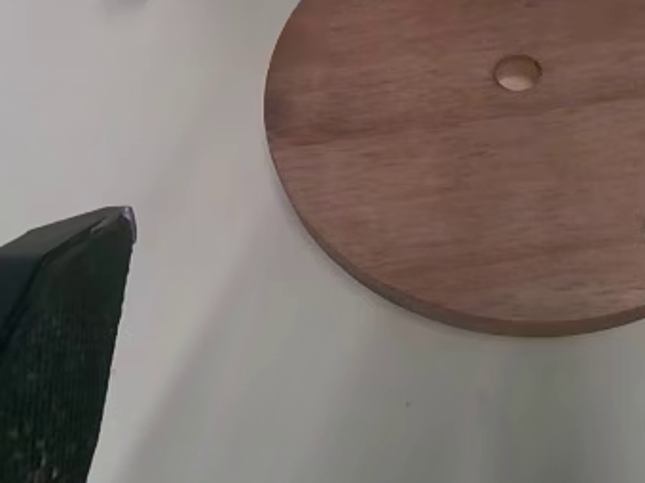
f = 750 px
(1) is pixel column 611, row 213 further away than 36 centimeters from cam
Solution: No
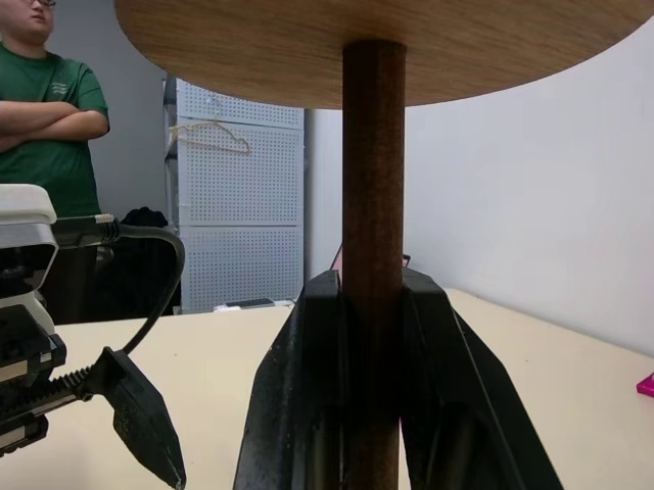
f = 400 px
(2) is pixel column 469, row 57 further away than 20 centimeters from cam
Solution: No
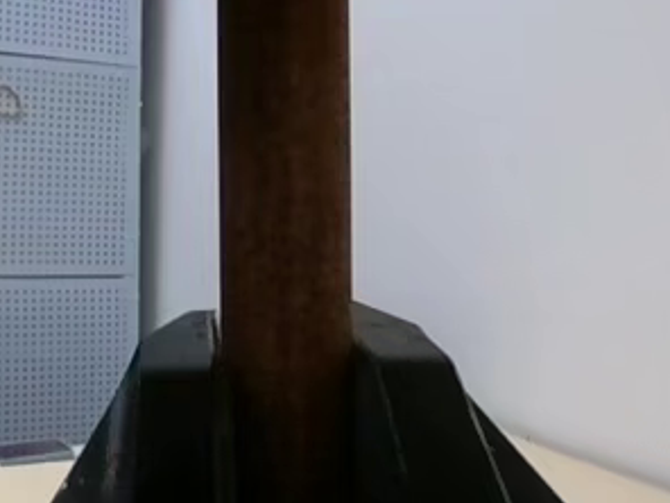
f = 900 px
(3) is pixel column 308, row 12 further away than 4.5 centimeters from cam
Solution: Yes
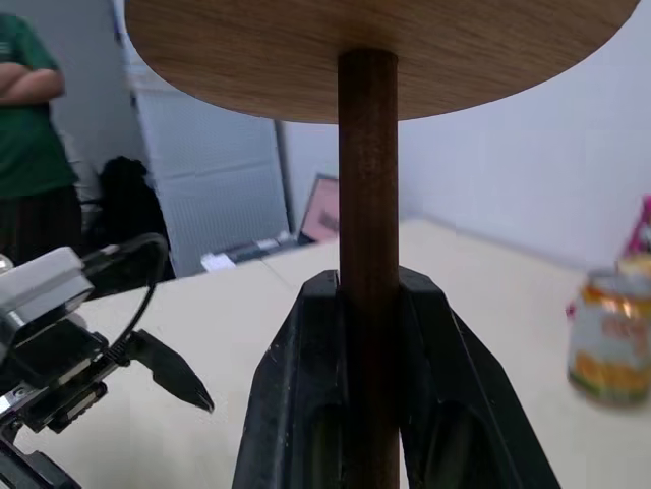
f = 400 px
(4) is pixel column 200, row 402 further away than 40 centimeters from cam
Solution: No
